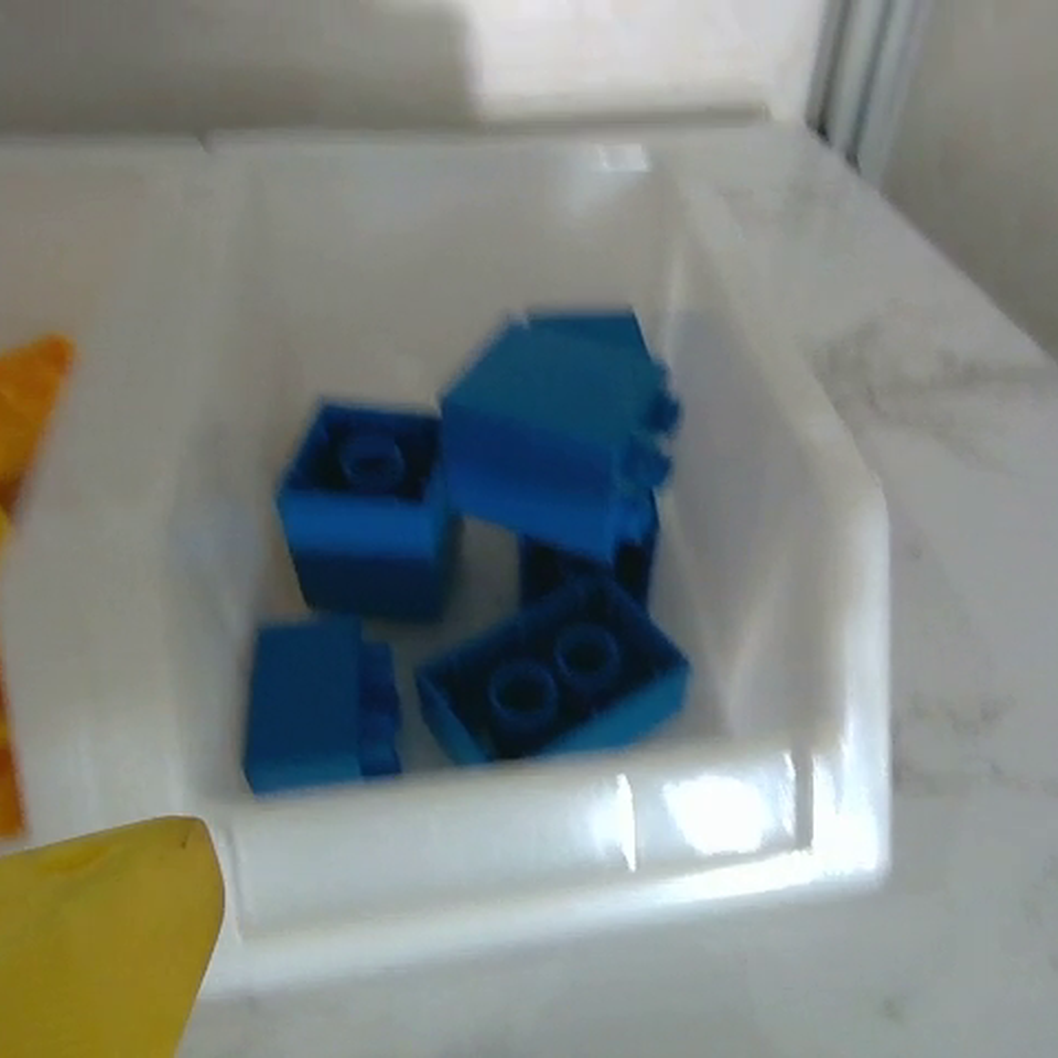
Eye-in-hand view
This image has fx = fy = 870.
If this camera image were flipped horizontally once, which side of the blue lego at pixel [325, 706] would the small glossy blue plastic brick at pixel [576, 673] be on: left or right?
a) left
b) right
a
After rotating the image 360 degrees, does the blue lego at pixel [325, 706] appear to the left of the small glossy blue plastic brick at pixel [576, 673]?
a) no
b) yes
b
